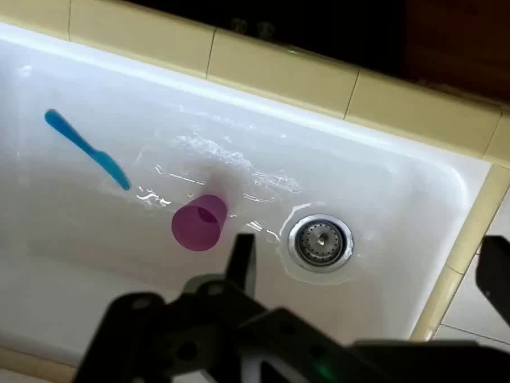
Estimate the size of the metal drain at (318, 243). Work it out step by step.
Actual span ~ 11.0 cm
Edge pixels: (288, 243), (352, 243)
Span in the image = 352 - 288 = 64 px
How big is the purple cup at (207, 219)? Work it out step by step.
Actual span ~ 9.7 cm
Edge pixels: (176, 240), (226, 208)
Span in the image = sqrt((226 - 176)**2 + (240 - 208)**2) = 59 px
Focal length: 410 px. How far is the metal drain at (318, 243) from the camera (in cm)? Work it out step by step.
Depth = focal length * actual span / span in the image = 410 * 11.0 / 64 = 70.5 cm
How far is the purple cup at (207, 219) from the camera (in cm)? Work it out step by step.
Depth = focal length * actual span / span in the image = 410 * 9.7 / 59 = 67.4 cm
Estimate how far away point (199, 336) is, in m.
0.114
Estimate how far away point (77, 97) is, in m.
0.658
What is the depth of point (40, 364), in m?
0.665
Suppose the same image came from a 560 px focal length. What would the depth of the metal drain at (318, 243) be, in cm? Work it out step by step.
Depth = focal length * actual span / span in the image = 560 * 11.0 / 64 = 96.2 cm
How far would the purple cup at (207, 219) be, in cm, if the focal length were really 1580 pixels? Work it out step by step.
Depth = focal length * actual span / span in the image = 1580 * 9.7 / 59 = 259.8 cm
